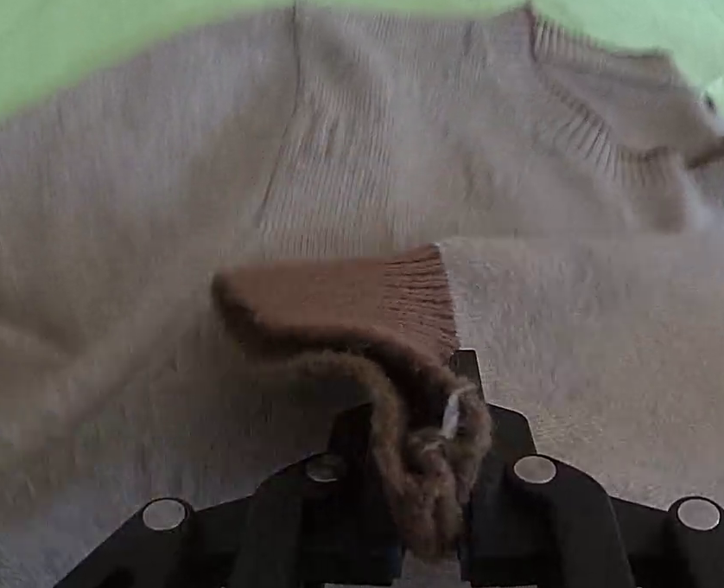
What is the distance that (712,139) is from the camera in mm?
219

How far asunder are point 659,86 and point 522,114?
93 millimetres

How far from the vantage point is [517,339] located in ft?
0.482

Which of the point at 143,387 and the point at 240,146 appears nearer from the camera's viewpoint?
the point at 143,387

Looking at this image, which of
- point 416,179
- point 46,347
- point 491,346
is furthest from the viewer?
point 416,179

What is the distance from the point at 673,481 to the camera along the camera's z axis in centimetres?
13.1

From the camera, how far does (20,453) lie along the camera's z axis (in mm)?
107

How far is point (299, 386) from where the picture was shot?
4.85 inches

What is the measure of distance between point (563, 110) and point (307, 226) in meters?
0.136

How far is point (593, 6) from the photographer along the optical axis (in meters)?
0.279

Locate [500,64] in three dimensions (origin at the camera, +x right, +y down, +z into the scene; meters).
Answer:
(0.059, -0.098, 0.208)

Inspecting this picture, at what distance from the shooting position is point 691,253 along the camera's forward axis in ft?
0.573

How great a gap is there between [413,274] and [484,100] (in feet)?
0.319

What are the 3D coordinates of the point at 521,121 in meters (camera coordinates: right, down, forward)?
(0.064, -0.070, 0.201)

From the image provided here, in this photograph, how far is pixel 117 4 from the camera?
0.620 feet

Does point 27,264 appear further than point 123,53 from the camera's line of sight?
No

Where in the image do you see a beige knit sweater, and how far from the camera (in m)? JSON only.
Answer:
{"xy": [112, 201], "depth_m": 0.142}

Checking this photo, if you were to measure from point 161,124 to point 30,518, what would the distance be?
12.0cm
